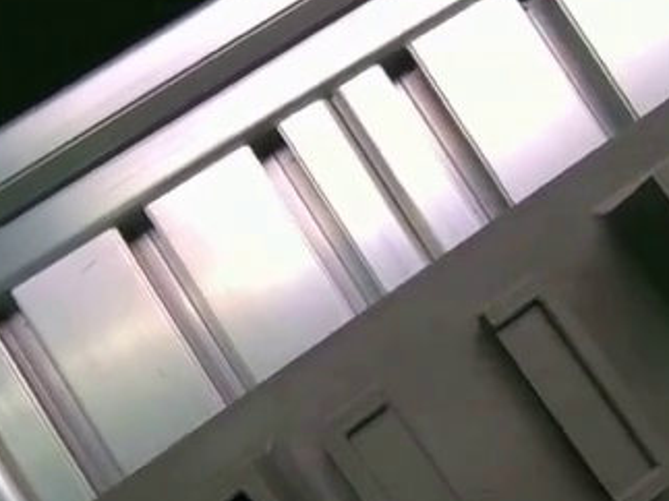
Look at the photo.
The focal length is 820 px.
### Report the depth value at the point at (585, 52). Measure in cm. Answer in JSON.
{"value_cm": 21.6}

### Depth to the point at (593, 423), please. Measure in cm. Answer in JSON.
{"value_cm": 18.4}

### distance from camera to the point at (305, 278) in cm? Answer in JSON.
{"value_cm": 21.1}

